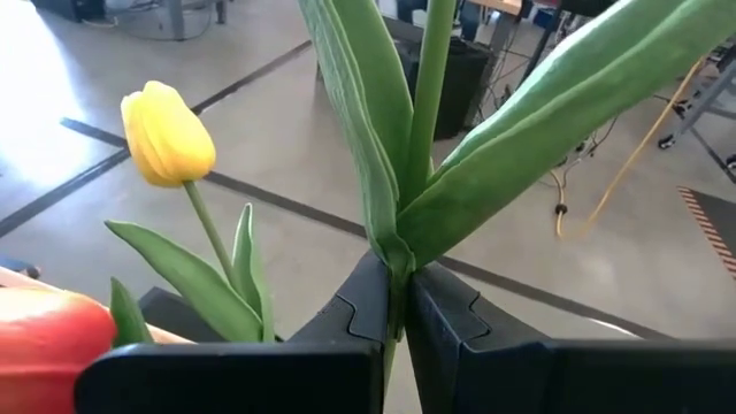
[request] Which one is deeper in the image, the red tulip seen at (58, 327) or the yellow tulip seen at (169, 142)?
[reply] It's the yellow tulip.
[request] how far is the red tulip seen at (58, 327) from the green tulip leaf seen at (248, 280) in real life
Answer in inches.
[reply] I get 5.0 in.
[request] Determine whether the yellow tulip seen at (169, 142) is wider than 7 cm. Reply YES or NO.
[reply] NO.
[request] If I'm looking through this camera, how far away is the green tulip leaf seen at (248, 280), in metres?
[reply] Close to 0.194 m.
